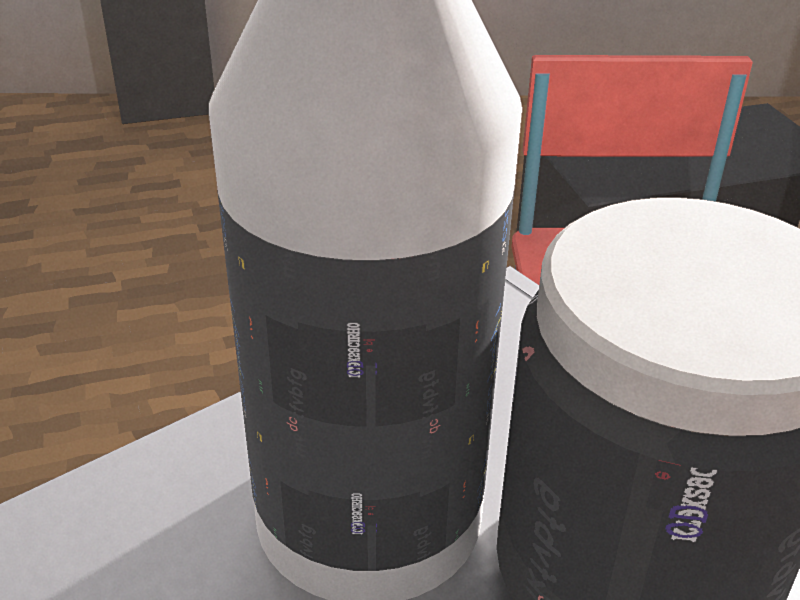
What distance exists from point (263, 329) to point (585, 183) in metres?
2.32

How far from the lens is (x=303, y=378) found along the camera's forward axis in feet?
0.72

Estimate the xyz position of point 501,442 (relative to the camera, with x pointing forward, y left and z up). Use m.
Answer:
(0.316, -0.033, -0.047)

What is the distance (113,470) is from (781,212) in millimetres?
2552

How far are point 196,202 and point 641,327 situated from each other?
2916 millimetres

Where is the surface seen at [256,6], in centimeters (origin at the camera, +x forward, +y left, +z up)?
(19.7, 2.9, 6.0)

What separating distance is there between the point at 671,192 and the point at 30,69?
7.973 ft

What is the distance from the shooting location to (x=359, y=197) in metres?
0.19

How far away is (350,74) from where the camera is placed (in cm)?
18.2

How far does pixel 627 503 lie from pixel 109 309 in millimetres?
2504

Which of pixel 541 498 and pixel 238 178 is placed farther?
pixel 541 498

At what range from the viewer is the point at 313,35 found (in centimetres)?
18.2

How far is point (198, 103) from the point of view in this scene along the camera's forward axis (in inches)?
136.62

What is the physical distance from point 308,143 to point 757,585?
0.14 meters

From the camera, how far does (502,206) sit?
0.21m

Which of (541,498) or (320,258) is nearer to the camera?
(320,258)

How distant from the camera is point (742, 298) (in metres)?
0.21

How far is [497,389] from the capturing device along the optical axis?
0.34 meters

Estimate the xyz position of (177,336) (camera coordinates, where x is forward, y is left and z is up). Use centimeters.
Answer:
(248.4, 57.5, -9.4)

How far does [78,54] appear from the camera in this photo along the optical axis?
139.66 inches
